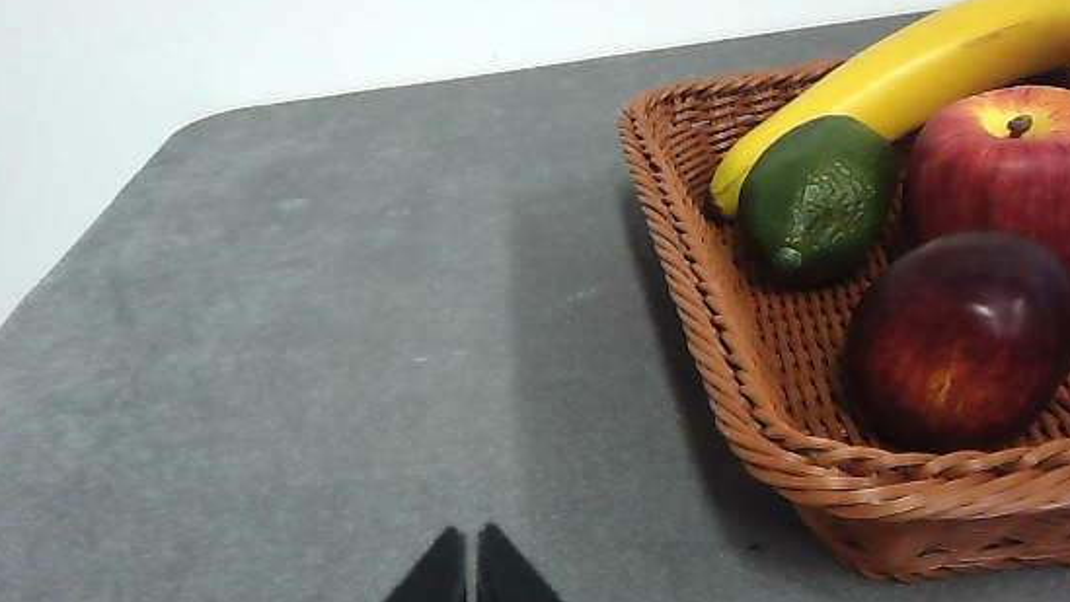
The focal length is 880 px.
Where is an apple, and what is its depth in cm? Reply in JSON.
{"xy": [993, 164], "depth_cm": 29.7}
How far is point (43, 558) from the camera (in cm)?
30.6
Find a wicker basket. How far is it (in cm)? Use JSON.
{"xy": [907, 515], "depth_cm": 20.0}
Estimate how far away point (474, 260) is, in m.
0.442
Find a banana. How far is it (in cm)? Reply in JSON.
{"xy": [1018, 28], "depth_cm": 36.1}
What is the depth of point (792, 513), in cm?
27.3
